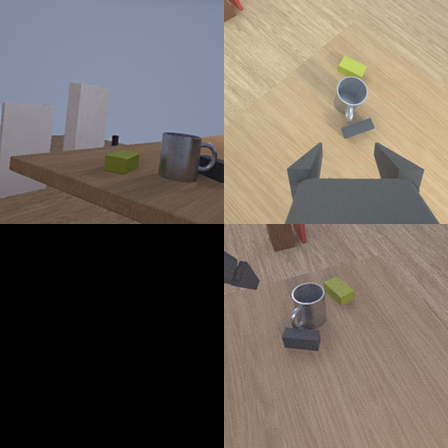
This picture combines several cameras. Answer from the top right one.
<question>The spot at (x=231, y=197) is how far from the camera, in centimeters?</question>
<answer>Around 26.6 cm.</answer>
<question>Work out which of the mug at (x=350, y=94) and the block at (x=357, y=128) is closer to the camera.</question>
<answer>The block.</answer>
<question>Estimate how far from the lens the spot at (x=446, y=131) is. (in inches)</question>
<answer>Around 14.8 in.</answer>
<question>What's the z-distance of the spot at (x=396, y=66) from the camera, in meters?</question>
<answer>Around 0.422 m.</answer>
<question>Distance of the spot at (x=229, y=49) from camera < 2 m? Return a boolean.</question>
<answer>True</answer>
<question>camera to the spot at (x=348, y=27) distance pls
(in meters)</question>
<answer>Around 0.445 m.</answer>
